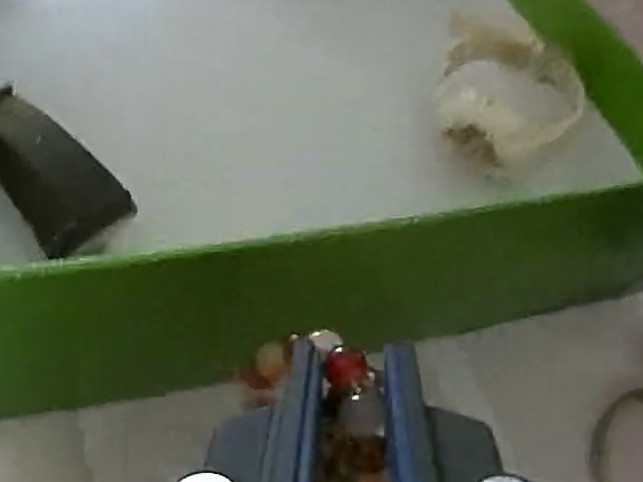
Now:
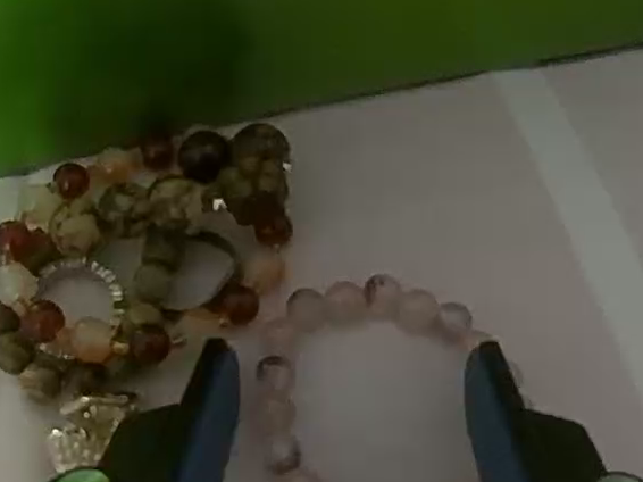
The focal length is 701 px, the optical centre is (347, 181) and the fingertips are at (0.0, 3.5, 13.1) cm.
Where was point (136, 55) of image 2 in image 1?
[161, 348]
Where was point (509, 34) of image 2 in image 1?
[431, 320]
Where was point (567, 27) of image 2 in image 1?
[477, 311]
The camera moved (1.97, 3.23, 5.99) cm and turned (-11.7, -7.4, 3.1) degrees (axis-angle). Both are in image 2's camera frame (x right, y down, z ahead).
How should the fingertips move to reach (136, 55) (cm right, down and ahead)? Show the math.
In image 1: (161, 348)
Lens distortion: too large to triangulate
Estimated depth ≈ 12.8 cm
Right of the camera ≈ -4.0 cm
Down from the camera ≈ -2.4 cm
Offset = (right, down, depth) - fingertips = (-4.0, -2.4, 12.8) - (0.0, 3.5, 13.1) = (-4.0, -5.9, -0.3) cm
Is that point where the fingertips would close? no
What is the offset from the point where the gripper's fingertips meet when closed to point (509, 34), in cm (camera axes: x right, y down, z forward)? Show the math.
In image 1: (431, 320)
Lens distortion: small
Without the rotation = (431, 320) rotated by (11.7, 7.4, -3.1) degrees = (526, 169)
Shift in y = 169 - 34 = 135 px
Pixels from centre = 169 - 181 = -12 px
Depth = (focal length × move down - pixels from centre × move ahead) / shift = (701 × 3.23 - (-12) × 5.99) / 135 = (2264.23 - (-71.88)) / 135 = 2336.11 / 135 = 17.3 cm
Right of the camera = (x - centre x) × depth / focal length = (509 - 347) × 17.3 / 701 = 4.0 cm
Down from the camera = (y - centre y) × depth / focal length = (34 - 181) × 17.3 / 701 = -3.6 cm
Offset = (right, down, depth) - fingertips = (4.0, -3.6, 17.3) - (0.0, 3.5, 13.1) = (4.0, -7.1, 4.2) cm
Is that point where the fingertips would close? no
